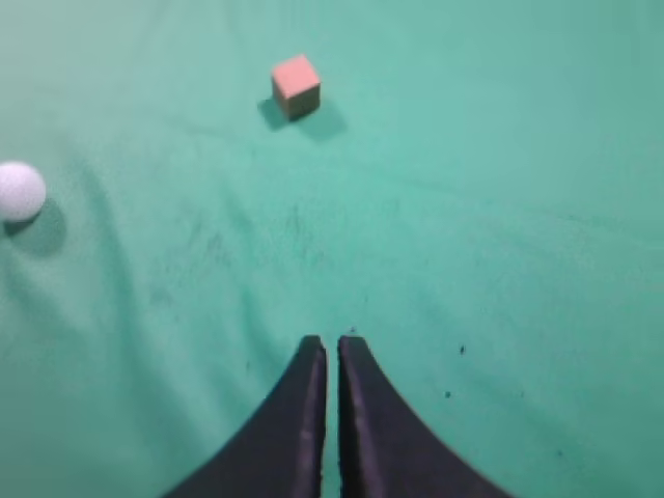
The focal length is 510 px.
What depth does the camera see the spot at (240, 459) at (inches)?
2.7 inches or so.
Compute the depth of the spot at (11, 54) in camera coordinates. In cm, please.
35.1 centimetres from the camera.
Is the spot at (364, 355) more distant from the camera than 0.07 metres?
yes
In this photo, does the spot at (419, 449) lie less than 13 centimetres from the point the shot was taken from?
yes
